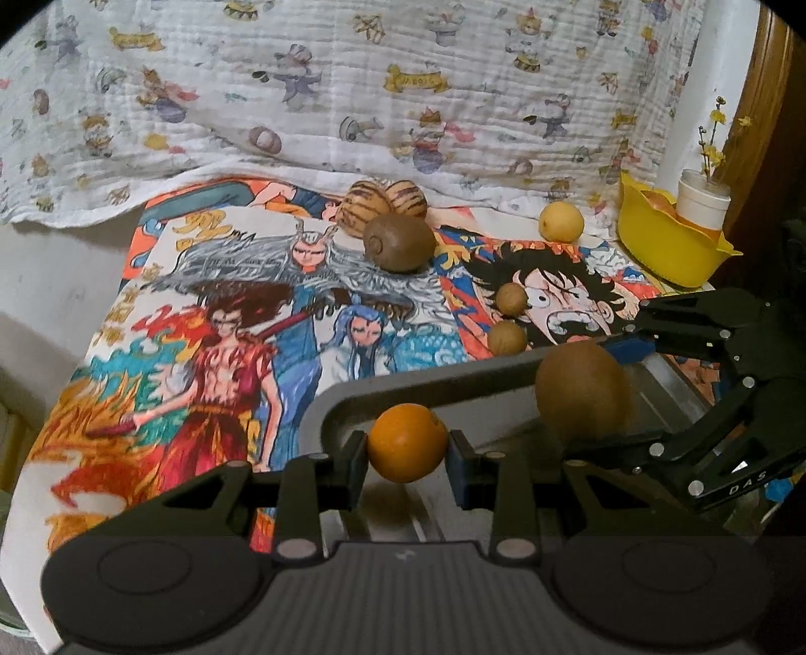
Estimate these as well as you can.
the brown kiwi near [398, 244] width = 6.1 centimetres.
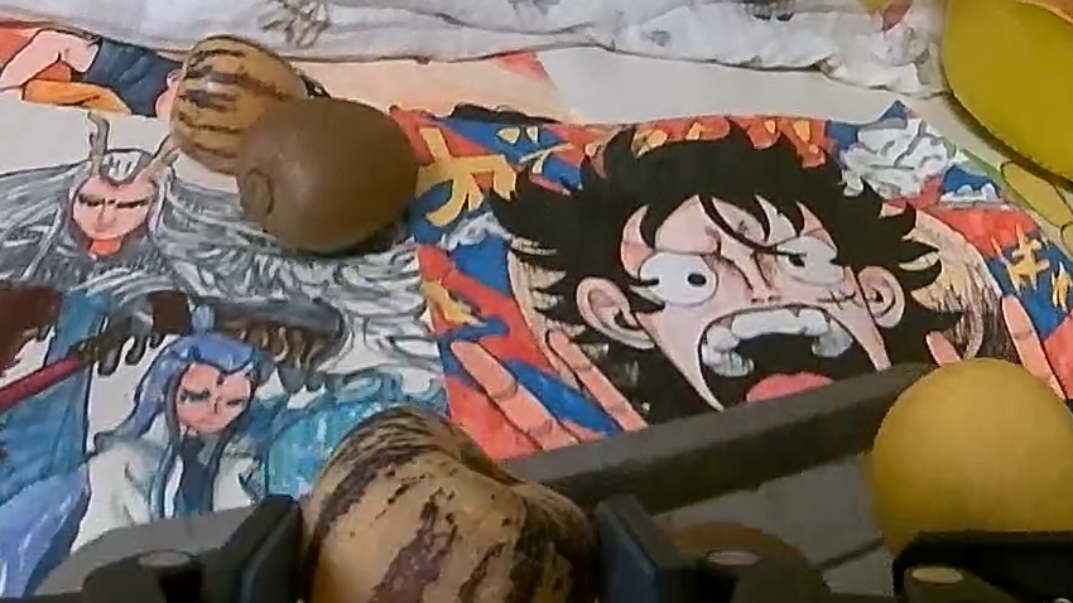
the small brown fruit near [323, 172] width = 6.2 centimetres.
